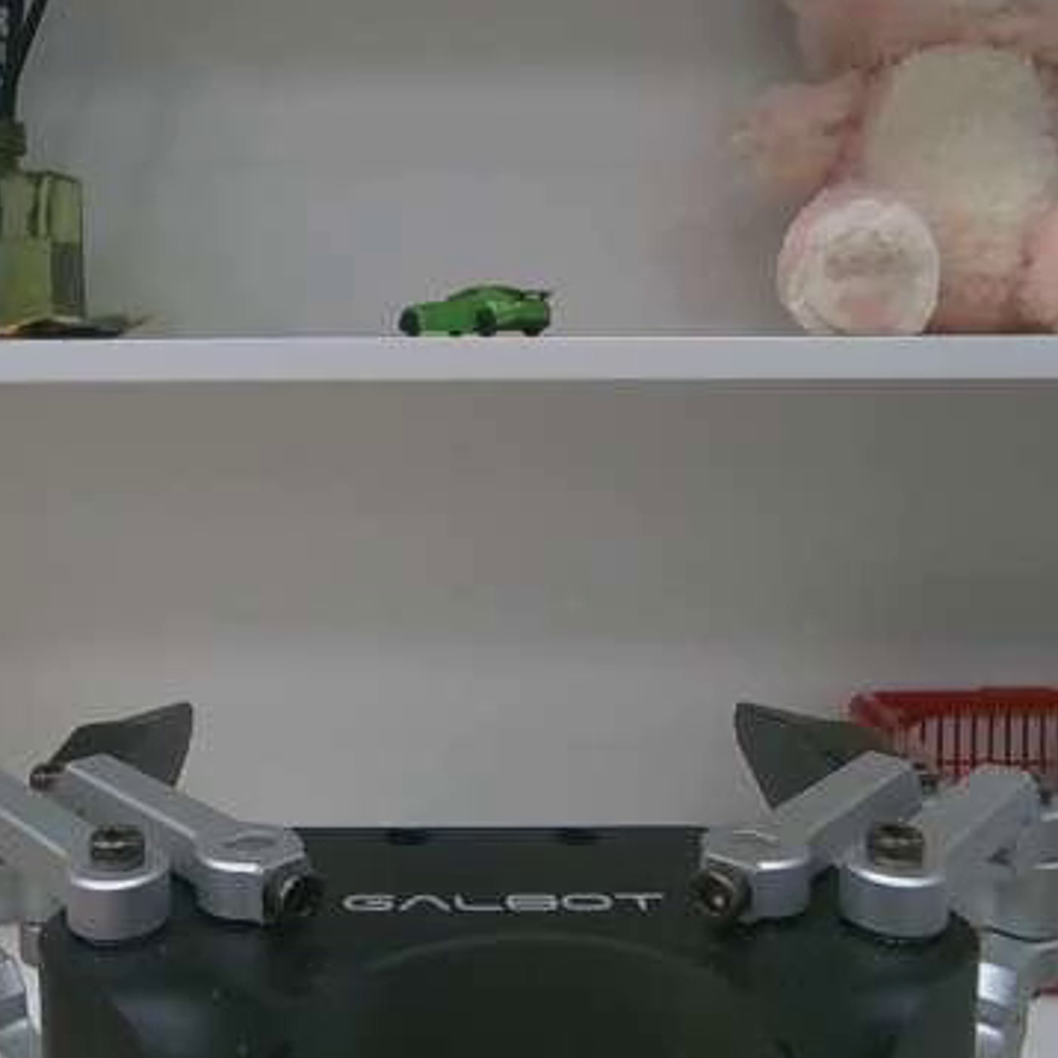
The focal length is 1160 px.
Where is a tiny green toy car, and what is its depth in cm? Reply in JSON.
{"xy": [474, 311], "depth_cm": 55.5}
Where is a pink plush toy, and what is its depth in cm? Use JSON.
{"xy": [976, 104], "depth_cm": 58.9}
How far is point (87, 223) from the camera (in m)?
0.73
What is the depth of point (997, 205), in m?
0.57
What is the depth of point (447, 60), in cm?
71.6
